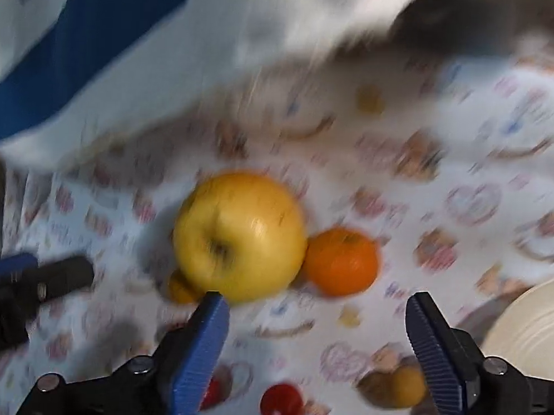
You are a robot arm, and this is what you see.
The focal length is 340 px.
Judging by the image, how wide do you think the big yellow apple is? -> The real-world width of the big yellow apple is close to 0.084 metres.
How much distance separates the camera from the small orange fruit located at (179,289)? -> The camera's distance to the small orange fruit located at (179,289) comes out to 0.223 metres.
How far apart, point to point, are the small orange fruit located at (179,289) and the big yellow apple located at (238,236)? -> The straight-line distance between the small orange fruit located at (179,289) and the big yellow apple located at (238,236) is 0.077 metres.
